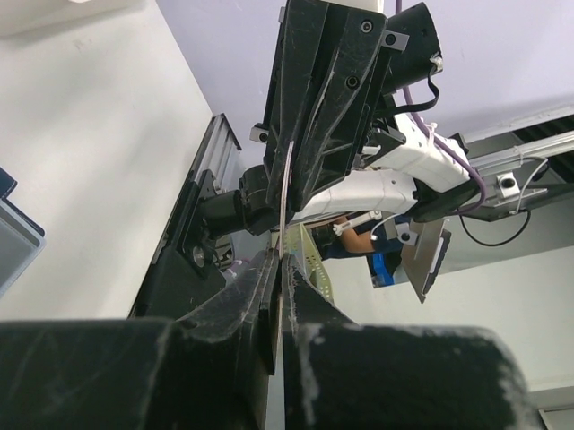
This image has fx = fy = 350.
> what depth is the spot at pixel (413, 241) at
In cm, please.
95.5 centimeters
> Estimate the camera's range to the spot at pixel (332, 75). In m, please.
0.194 meters
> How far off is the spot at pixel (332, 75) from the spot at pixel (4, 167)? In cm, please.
23.9 centimeters
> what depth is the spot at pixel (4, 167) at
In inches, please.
9.8 inches
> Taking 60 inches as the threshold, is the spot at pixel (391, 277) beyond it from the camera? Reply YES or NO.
YES
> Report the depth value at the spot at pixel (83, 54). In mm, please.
365 millimeters
